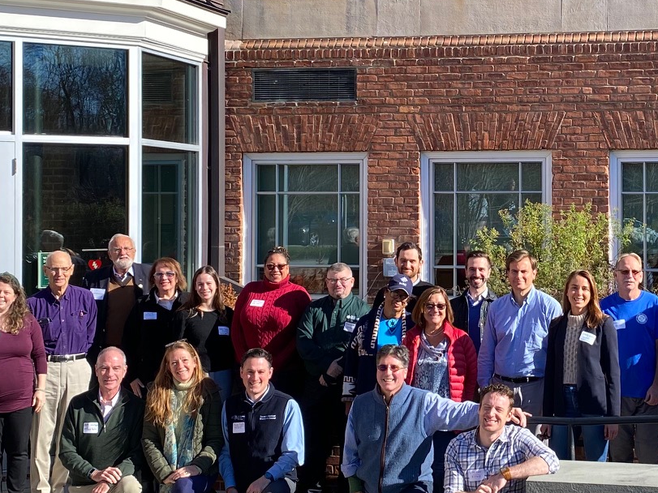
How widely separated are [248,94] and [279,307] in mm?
4321

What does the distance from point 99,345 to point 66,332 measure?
28cm

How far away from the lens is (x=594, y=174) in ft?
36.6

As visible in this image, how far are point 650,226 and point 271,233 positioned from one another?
148 inches

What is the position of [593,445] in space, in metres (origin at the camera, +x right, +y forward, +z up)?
(1.63, 7.38, -1.23)

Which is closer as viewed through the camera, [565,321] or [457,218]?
[565,321]

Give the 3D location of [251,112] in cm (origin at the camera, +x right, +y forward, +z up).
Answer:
(-74, 1216, 132)

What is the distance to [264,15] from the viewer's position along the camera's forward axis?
40.0 ft

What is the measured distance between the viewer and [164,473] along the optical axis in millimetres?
7344

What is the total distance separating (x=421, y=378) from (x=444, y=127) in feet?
15.2

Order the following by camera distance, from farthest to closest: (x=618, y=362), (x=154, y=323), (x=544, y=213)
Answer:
(x=544, y=213)
(x=154, y=323)
(x=618, y=362)

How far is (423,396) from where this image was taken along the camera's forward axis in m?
6.80

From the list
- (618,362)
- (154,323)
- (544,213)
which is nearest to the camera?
(618,362)

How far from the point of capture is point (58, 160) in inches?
400

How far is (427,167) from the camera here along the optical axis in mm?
11786

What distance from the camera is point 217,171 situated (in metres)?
12.1

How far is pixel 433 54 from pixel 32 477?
5362 mm

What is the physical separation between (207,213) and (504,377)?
4.96 metres

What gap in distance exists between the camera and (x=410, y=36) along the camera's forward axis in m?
11.8

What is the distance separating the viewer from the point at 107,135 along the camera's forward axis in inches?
411

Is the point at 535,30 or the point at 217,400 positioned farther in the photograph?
the point at 535,30

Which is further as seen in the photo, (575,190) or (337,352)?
(575,190)

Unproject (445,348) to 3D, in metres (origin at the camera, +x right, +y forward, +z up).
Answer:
(0.72, 7.42, -0.62)
